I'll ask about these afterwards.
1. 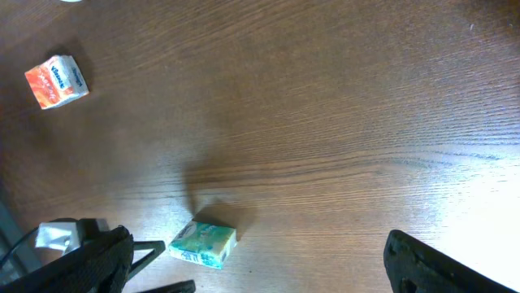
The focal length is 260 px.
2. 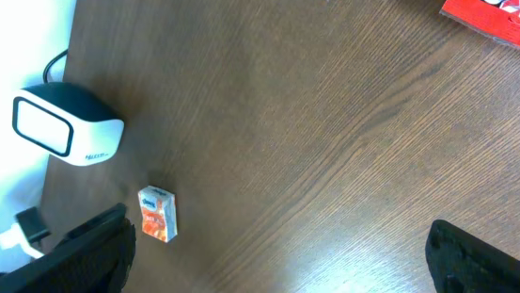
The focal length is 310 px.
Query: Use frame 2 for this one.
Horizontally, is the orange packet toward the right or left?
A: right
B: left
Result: B: left
